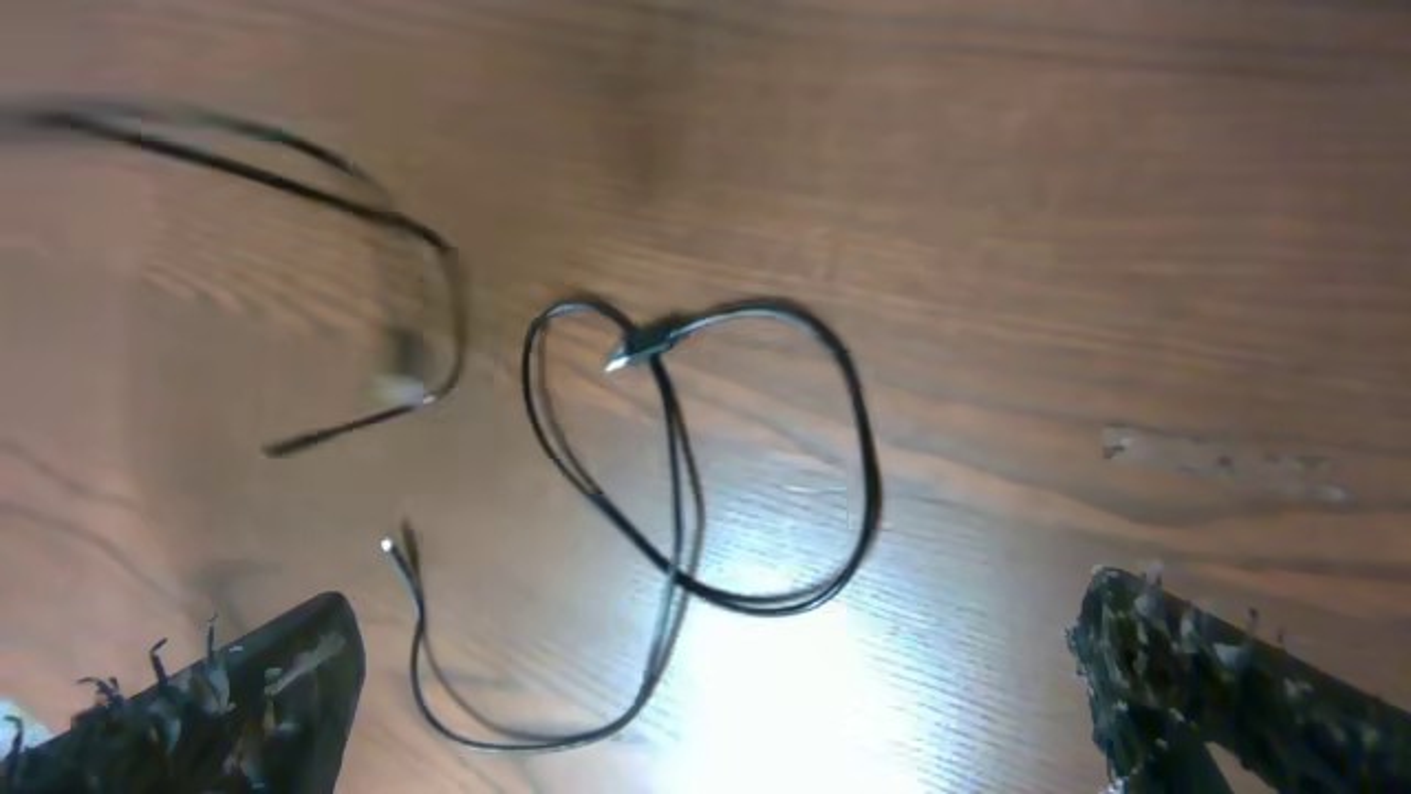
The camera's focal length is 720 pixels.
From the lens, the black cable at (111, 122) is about 22.5 inches away.
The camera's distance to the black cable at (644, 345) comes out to 15.1 inches.
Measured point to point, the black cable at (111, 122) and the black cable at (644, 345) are 20.5 inches apart.
